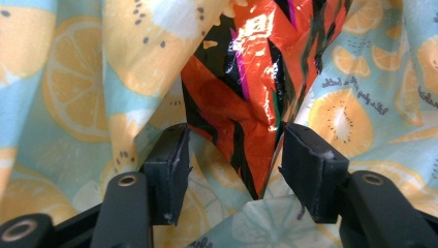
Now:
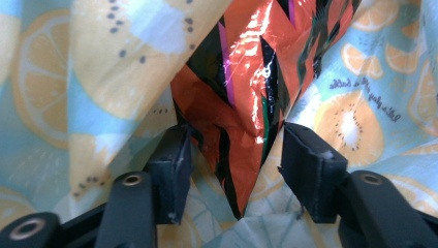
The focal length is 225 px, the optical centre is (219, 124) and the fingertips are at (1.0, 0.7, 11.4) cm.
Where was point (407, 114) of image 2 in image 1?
[394, 107]
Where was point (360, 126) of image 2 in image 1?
[350, 121]
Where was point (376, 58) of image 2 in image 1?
[363, 59]
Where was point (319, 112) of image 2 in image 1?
[313, 108]
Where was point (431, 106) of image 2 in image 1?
[415, 99]
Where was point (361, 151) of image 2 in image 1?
[352, 143]
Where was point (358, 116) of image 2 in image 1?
[349, 111]
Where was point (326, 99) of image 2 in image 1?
[319, 97]
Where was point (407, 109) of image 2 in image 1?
[393, 102]
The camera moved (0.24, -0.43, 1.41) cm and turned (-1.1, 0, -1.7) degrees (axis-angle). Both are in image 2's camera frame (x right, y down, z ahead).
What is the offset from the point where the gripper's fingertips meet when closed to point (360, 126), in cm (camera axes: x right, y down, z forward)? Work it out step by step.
Same point in image 1: (350, 121)
Lens distortion: small, but the shift is too small to rely on once the turn is undone
Estimated depth ≈ 14.6 cm
Right of the camera = (x - centre x) · depth / focal length = (360 - 219) · 14.6 / 225 = 9.1 cm
Down from the camera = (y - centre y) · depth / focal length = (126 - 124) · 14.6 / 225 = 0.1 cm
From the fingertips = (right, down, depth) - fingertips = (9.1, 0.1, 14.6) - (1.0, 0.7, 11.4) = (8.1, -0.6, 3.2) cm
Would the fingertips close on that exact spot? no
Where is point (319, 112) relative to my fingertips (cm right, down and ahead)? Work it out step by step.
Same point in image 1: (313, 108)
Lens distortion: small
Without the rotation = (313, 108) rotated by (1.1, 0, 1.7) degrees = (314, 106)
Parallax in y = 106 - 112 = -6 px, too small to triangulate
Estimated depth ≈ 14.8 cm
Right of the camera = (x - centre x) · depth / focal length = (319 - 219) · 14.8 / 225 = 6.6 cm
Down from the camera = (y - centre y) · depth / focal length = (112 - 124) · 14.8 / 225 = -0.8 cm
From the fingertips = (right, down, depth) - fingertips = (6.6, -0.8, 14.8) - (1.0, 0.7, 11.4) = (5.6, -1.5, 3.4) cm
Would the fingertips close on that exact spot? no
